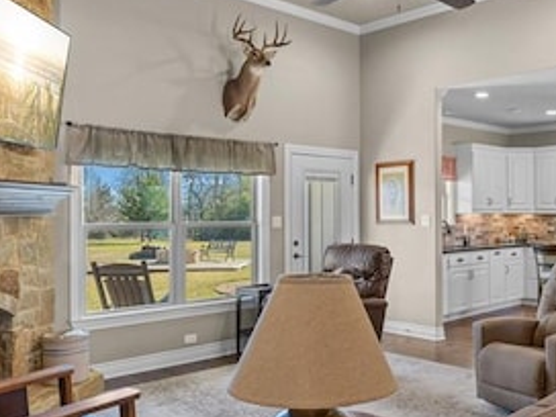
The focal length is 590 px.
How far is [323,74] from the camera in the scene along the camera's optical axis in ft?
21.4

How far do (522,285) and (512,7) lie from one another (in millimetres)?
4923

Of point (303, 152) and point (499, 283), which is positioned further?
point (499, 283)

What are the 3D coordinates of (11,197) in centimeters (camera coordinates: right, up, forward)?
(-154, 7, 390)

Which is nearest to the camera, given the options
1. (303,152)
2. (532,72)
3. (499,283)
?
(532,72)

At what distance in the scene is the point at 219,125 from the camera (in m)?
5.74

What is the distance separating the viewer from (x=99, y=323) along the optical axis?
16.9 feet

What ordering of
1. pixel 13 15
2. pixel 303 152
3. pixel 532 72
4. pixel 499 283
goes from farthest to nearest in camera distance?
pixel 499 283 → pixel 303 152 → pixel 532 72 → pixel 13 15

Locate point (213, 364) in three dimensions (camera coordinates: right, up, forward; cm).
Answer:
(-52, -139, 545)

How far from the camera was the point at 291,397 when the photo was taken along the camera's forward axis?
1.23 metres

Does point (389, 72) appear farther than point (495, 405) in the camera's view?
Yes

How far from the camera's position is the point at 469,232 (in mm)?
8871

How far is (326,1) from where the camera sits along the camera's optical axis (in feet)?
12.8

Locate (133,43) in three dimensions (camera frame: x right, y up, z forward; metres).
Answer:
(-1.15, 1.38, 5.29)

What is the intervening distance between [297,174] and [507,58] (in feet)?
7.98

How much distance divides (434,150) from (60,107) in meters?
3.48

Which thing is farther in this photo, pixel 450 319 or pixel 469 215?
pixel 469 215

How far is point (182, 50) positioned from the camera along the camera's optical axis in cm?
555

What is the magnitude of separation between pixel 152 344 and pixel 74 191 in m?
1.53

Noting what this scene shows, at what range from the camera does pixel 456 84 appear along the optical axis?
575cm

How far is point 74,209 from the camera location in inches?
198

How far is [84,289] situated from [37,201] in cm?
112

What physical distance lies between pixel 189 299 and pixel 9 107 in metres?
2.38
